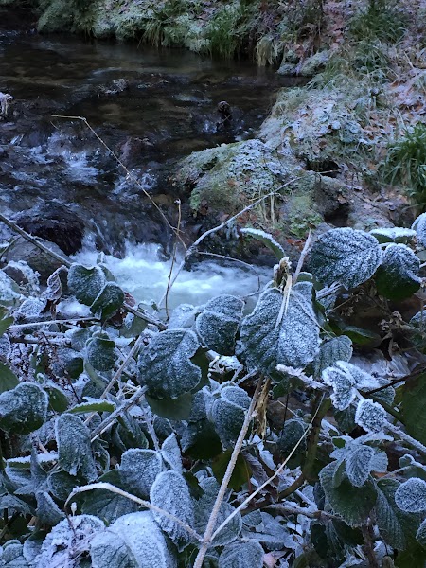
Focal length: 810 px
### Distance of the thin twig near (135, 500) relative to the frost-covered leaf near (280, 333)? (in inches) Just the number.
6.2

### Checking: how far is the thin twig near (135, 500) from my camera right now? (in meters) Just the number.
0.573

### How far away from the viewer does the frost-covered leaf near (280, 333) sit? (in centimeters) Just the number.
58.7

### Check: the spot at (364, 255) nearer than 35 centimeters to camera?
No.

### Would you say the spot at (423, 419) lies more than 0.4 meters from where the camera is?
Yes.

